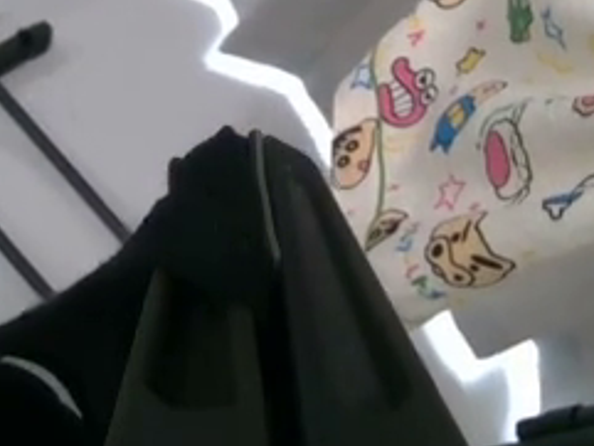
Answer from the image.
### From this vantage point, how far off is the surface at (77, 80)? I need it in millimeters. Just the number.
1142

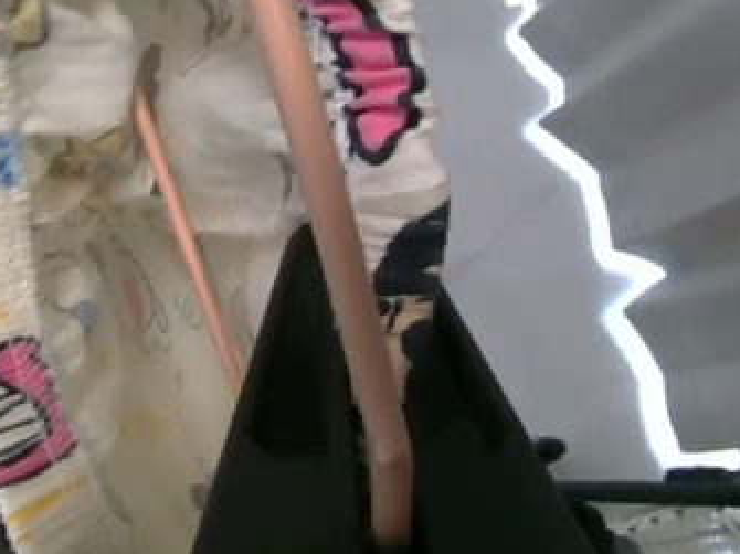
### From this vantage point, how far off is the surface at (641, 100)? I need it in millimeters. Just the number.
1276

